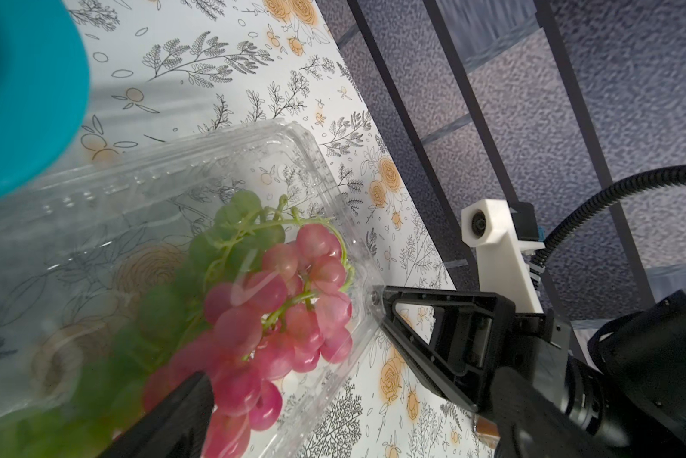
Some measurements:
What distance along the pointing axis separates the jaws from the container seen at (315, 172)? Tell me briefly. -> The axial distance from the jaws to the container seen at (315, 172) is 0.189 metres.
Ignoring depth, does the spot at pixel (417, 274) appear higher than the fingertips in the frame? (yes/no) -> Yes.
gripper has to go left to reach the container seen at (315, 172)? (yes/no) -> Yes
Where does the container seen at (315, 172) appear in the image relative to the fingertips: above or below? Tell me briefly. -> The container seen at (315, 172) appears above the fingertips in the image.
